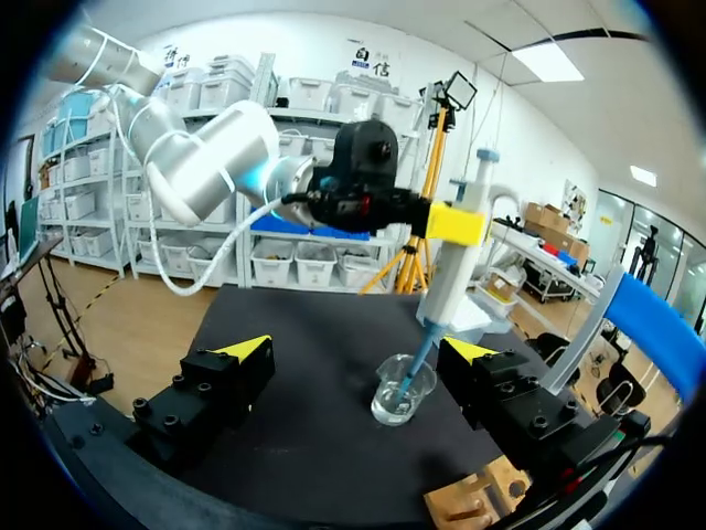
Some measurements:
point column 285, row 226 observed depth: 1.499 m.
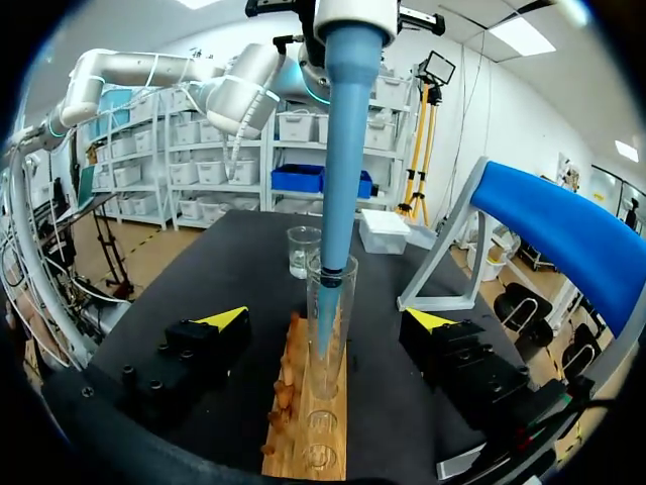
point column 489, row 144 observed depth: 1.943 m.
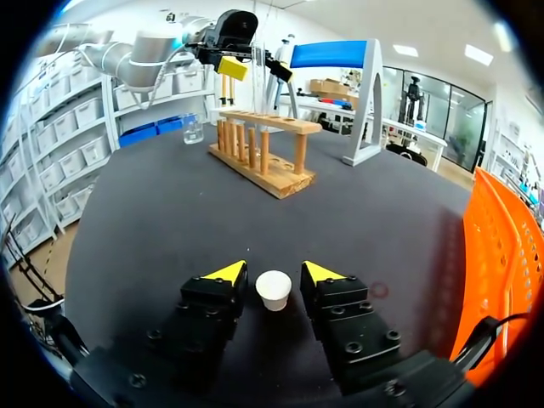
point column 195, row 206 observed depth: 0.205 m.
